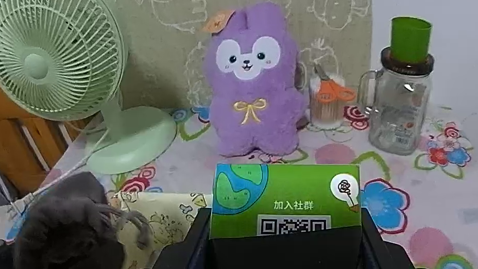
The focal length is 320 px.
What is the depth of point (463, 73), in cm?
50.7
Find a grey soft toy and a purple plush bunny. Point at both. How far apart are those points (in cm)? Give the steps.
Grey soft toy: pixel (66, 242), depth ≈ 11.2 cm
Purple plush bunny: pixel (258, 107), depth ≈ 42.9 cm
Offset in the image plane ≈ 10.7 cm
Depth offset = 42.9 − 11.2 = 31.7 cm
Straight-line distance = √(offset in the image plane² + depth offset²) = √(10.7² + 31.7²) = 33.5 cm
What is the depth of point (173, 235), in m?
0.292
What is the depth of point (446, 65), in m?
0.502
